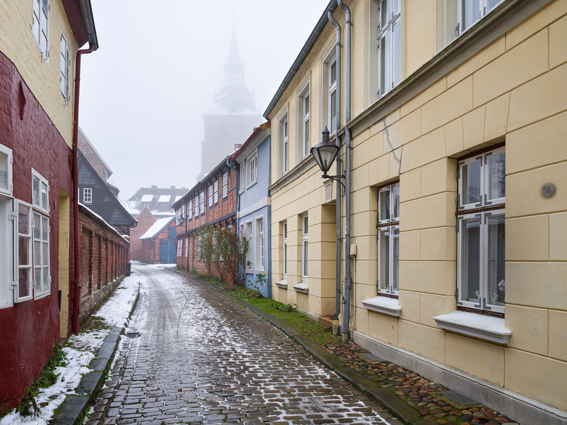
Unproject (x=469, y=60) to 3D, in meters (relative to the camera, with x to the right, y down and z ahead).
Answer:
(2.03, -1.67, 5.06)

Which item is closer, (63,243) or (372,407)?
(372,407)

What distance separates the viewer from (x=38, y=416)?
4.15 meters

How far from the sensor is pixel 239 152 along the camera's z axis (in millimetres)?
18049

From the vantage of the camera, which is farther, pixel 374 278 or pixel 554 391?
pixel 374 278

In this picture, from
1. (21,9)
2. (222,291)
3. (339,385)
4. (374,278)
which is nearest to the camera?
(21,9)

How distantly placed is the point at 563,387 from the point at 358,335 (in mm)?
4228

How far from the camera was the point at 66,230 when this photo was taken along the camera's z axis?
814cm

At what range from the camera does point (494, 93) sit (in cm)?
465

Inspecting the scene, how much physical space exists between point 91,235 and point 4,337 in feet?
24.9

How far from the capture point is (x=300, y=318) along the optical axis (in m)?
10.6

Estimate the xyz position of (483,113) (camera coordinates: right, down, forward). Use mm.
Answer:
(2076, -1025, 4814)

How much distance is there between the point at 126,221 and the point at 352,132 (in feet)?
76.8

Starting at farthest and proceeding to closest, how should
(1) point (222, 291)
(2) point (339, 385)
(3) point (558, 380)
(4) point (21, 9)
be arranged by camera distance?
1. (1) point (222, 291)
2. (2) point (339, 385)
3. (4) point (21, 9)
4. (3) point (558, 380)

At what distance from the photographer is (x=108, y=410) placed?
4814mm

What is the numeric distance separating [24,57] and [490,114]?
512 cm

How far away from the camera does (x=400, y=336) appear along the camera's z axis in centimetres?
642

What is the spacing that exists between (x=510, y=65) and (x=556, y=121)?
0.86 m

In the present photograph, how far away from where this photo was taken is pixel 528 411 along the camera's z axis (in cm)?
404

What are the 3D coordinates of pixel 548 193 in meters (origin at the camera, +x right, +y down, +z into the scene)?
(2.25, -0.16, 3.98)

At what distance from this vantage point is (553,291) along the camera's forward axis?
3885 mm

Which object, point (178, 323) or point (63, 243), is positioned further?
point (178, 323)

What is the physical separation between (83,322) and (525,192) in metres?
8.71
